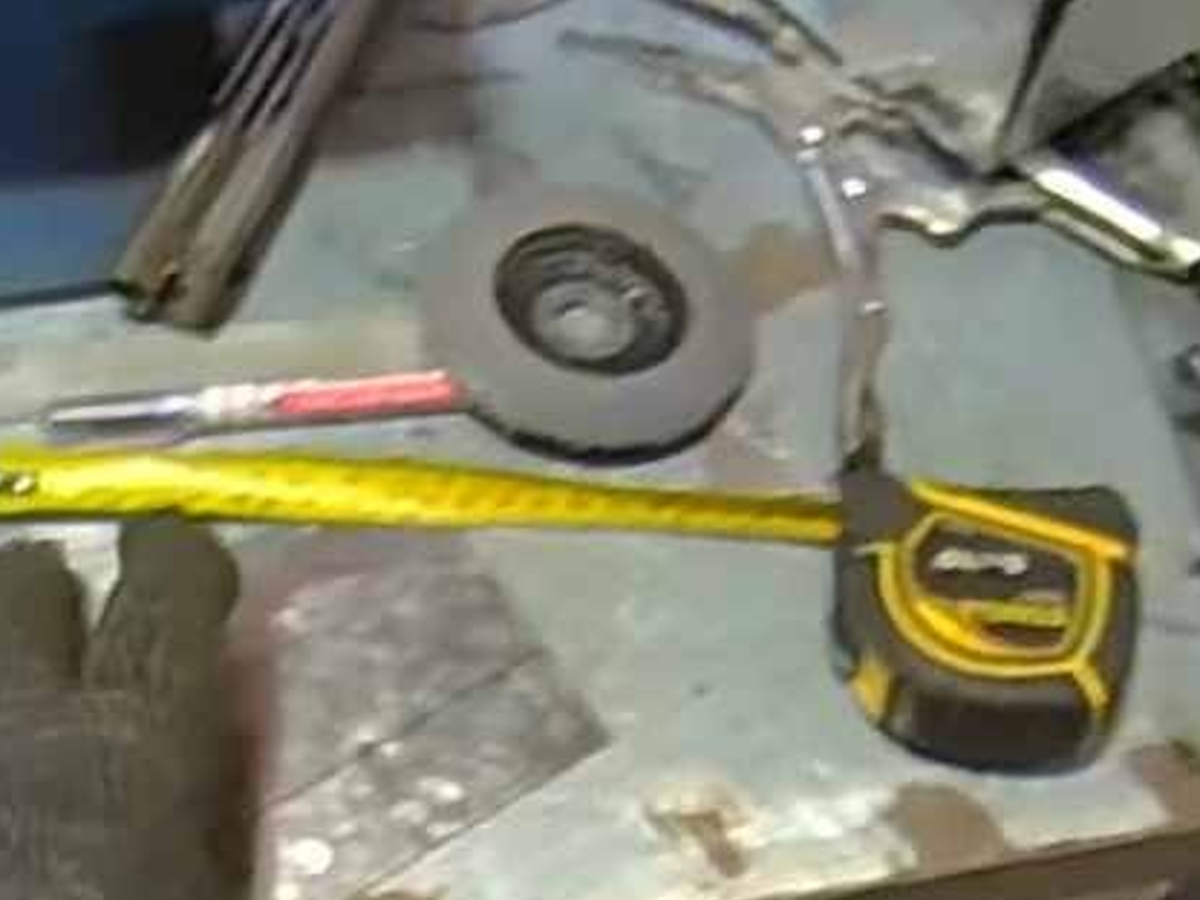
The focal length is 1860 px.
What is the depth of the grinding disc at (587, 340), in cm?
53.0
